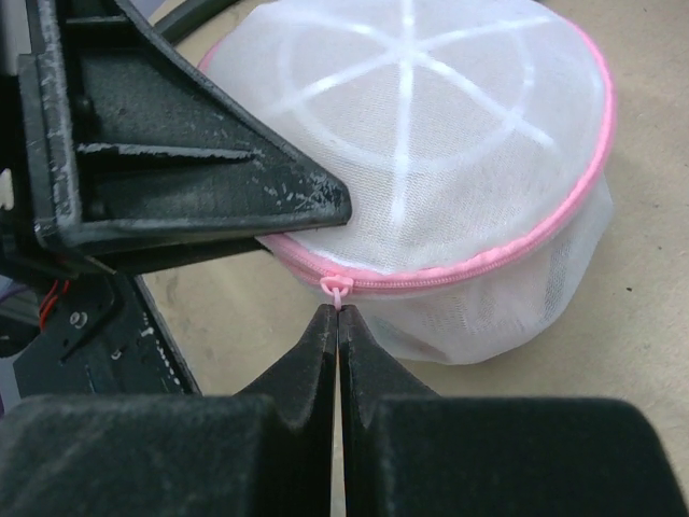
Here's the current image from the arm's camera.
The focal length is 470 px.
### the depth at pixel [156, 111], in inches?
5.4 inches

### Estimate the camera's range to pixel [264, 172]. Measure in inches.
5.6 inches

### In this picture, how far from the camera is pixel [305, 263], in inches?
5.7 inches

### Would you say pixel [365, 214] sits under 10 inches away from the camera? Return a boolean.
True

